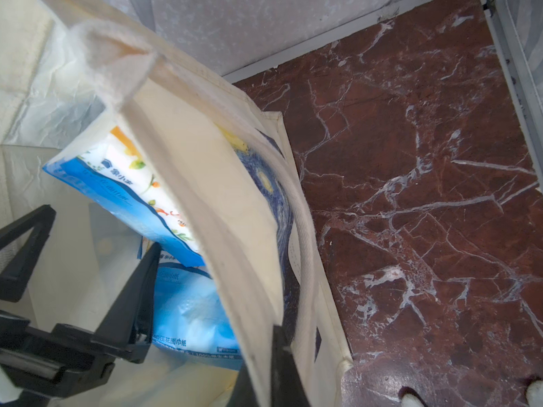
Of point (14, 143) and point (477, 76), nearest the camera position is point (14, 143).
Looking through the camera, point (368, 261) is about 323 millimetres away.
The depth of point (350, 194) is 336 millimetres.
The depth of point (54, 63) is 133 millimetres.
